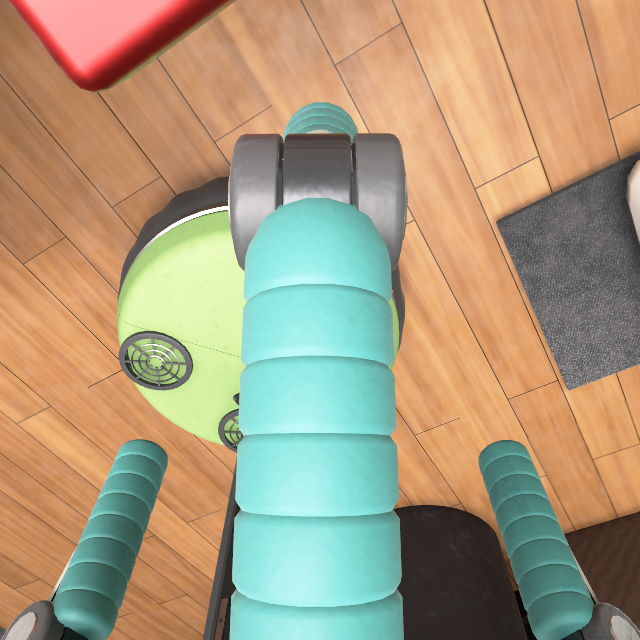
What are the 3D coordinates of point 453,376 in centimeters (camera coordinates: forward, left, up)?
(130.5, -33.1, -14.0)

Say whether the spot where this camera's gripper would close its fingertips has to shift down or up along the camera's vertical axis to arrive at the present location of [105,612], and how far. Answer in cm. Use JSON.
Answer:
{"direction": "down", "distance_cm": 4.8}

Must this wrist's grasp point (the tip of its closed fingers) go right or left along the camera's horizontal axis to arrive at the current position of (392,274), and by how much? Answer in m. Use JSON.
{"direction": "right", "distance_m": 0.137}

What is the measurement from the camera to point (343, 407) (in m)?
0.040

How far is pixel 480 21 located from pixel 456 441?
3.288ft

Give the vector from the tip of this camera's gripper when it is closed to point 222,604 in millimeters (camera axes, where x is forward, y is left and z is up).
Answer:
(536, 125, -348)

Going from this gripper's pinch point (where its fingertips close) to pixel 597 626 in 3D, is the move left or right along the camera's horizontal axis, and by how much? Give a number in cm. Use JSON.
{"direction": "right", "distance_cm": 5.4}

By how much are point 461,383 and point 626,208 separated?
0.533 metres

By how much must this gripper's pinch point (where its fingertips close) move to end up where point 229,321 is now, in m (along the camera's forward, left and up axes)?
(0.800, 0.161, 0.011)

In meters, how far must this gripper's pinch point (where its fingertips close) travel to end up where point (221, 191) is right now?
0.842

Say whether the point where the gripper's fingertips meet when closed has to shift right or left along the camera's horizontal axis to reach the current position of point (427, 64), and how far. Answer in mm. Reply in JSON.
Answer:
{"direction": "right", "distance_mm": 187}

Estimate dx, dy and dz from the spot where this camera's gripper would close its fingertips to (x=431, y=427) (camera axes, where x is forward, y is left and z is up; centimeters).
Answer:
(127.1, -29.7, -27.4)

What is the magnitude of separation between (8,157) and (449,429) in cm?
119.2

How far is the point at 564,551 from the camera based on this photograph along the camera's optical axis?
0.117 metres

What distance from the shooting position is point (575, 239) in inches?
42.37

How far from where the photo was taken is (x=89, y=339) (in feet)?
4.120

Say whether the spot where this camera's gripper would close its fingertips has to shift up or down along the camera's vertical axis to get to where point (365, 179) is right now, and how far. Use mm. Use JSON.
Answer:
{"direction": "up", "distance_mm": 26}

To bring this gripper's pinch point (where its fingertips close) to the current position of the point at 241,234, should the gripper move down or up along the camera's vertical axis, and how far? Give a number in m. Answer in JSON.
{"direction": "up", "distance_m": 0.021}

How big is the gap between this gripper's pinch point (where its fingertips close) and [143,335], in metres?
0.872

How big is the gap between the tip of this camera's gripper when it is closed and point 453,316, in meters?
1.117
